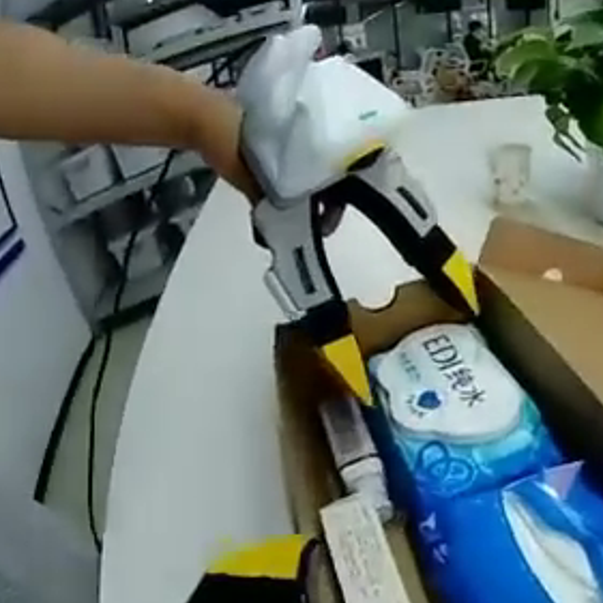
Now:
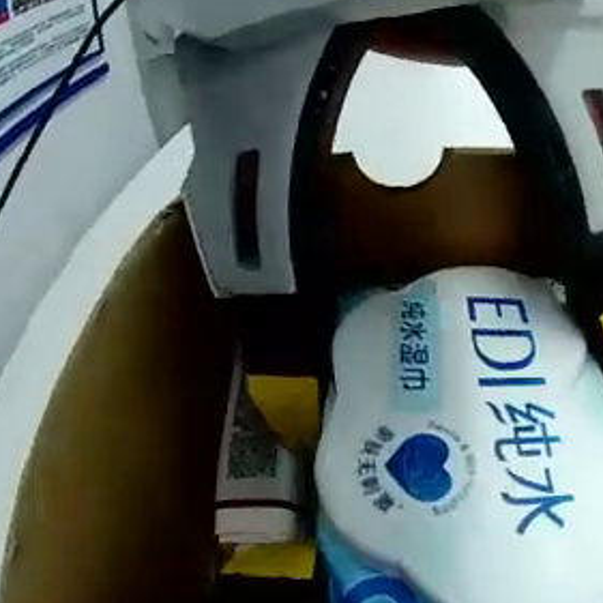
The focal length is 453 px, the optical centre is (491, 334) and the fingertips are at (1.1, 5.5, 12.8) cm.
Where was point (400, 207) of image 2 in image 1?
[383, 316]
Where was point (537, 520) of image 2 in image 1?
[474, 402]
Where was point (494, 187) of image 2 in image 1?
[420, 296]
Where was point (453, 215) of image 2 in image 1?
[406, 313]
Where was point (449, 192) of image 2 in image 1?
[402, 303]
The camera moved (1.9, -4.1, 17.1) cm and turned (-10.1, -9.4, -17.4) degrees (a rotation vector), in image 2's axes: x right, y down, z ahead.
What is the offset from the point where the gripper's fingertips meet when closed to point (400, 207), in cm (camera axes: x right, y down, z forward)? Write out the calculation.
In image 1: (383, 316)
Lens distortion: small
Corrected for the turn = (383, 316) rotated by (10.1, 9.4, 17.4) degrees = (479, 216)
Disparity in x = 479 − 400 = 79 px
Pixels from centre = 479 − 491 = -12 px
Depth = (focal length × move right − pixels from centre × move ahead) ÷ disparity = (453 × 1.9 − (-12) × 17.1) ÷ 79 = (860.7 − (-205.2)) ÷ 79 = 1065.9 ÷ 79 = 13.5 cm
Right of the camera ≈ -2.9 cm
Down from the camera ≈ -4.0 cm
Offset = (right, down, depth) − fingertips = (-2.9, -4.0, 13.5) − (1.1, 5.5, 12.8) = (-4.0, -9.5, 0.7) cm
If I closed now, would that point be between the fingertips? no
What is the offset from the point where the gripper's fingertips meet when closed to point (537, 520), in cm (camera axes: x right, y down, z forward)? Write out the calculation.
In image 1: (474, 402)
Lens distortion: large, but it mostly cancels out here
Corrected for the turn = (474, 402) rotated by (10.1, 9.4, 17.4) degrees = (540, 326)
Disparity in y = 326 − 520 = -194 px
Pixels from centre = 326 − 334 = -8 px
Depth = (focal length × move down − pixels from centre × move ahead) ÷ disparity = (453 × (-4.1) − (-8) × 17.1) ÷ (-194) = (-1857.3 − (-136.8)) ÷ (-194) = -1720.5 ÷ (-194) = 8.9 cm
Right of the camera ≈ 0.9 cm
Down from the camera ≈ 3.9 cm
Offset = (right, down, depth) − fingertips = (0.9, 3.9, 8.9) − (1.1, 5.5, 12.8) = (-0.2, -1.6, -3.9) cm
If I closed now, would that point be between the fingertips? maybe
